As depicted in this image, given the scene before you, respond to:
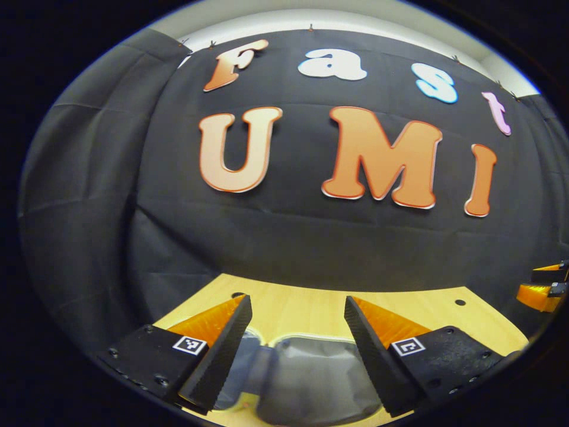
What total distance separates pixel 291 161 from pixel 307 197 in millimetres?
137

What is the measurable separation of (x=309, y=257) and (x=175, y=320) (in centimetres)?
49.9

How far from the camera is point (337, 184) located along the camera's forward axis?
1.773ft

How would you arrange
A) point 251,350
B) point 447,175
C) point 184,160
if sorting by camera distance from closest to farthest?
point 251,350 → point 447,175 → point 184,160

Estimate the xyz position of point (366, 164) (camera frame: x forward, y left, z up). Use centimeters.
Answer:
(49.9, -23.7, 16.4)

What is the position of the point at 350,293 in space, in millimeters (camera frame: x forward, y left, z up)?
(643, -252, -352)

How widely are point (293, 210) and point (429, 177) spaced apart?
463 mm

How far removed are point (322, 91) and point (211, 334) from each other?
0.65 m

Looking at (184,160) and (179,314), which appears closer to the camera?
(179,314)

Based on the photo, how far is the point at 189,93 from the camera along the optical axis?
1.847 ft

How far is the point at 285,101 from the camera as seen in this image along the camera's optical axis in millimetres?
493

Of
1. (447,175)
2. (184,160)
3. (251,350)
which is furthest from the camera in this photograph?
(184,160)

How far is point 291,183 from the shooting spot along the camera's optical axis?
573mm

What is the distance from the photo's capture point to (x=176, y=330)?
83 mm

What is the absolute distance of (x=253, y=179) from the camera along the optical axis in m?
0.60

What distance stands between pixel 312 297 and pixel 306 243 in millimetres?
230

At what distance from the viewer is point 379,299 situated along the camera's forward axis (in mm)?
578

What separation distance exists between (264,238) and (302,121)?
0.45 meters

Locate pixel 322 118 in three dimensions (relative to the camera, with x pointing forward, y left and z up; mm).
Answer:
(485, -106, 319)

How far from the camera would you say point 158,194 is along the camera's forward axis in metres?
0.70

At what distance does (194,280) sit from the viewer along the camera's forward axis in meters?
0.72

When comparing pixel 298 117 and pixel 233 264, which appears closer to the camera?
pixel 298 117

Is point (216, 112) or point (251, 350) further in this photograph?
point (216, 112)
